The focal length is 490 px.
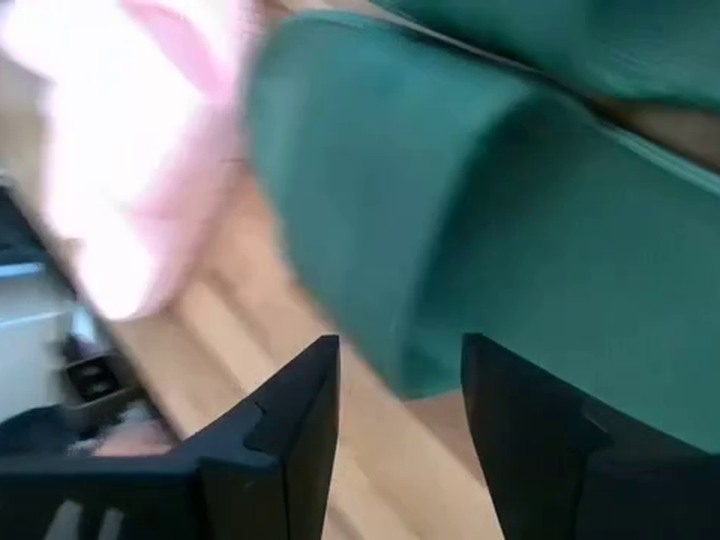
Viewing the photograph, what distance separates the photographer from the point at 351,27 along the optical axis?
0.502ft

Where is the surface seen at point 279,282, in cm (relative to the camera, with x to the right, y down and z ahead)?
(-4.4, 0.7, 26.6)

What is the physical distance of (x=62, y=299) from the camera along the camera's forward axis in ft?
1.589

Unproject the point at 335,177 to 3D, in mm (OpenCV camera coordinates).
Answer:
(-7, -28, 147)

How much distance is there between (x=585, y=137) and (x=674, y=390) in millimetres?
79

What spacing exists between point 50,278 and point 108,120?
0.335 meters

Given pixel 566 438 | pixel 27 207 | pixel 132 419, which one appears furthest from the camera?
pixel 27 207

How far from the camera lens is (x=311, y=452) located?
0.243 ft

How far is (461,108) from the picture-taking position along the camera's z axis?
121 mm

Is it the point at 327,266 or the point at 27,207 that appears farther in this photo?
the point at 27,207

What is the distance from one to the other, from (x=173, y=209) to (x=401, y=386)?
0.180 metres

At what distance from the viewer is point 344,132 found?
0.473 ft

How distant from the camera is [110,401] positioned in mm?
380

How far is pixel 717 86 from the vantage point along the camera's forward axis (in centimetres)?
11.7

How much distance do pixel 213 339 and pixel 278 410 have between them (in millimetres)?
260

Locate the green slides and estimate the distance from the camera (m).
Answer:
[545, 182], 0.148 m

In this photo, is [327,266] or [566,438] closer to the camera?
[566,438]

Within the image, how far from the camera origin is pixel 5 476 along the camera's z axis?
3.5cm
